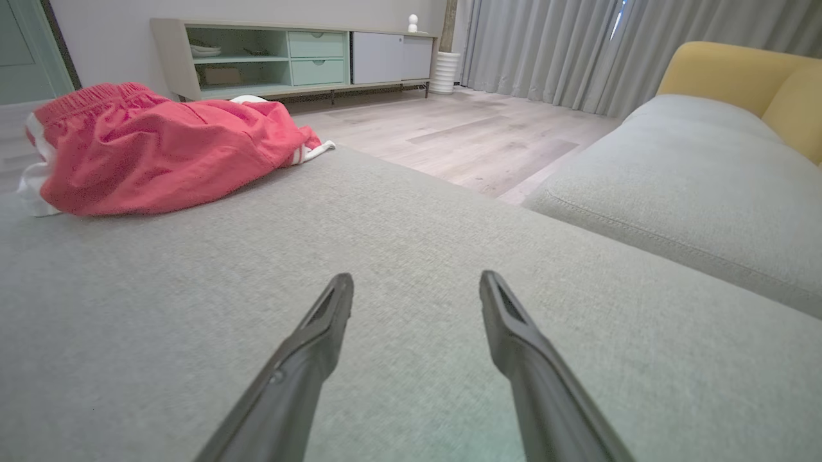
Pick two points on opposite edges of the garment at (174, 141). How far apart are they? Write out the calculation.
True span ≈ 9.9 cm
Edges: (173, 101), (176, 209)
Span in the image = √((176 - 173)² + (209 - 101)²) = 108 px
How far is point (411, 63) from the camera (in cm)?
256.0
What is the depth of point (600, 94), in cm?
294.0
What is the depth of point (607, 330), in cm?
19.1
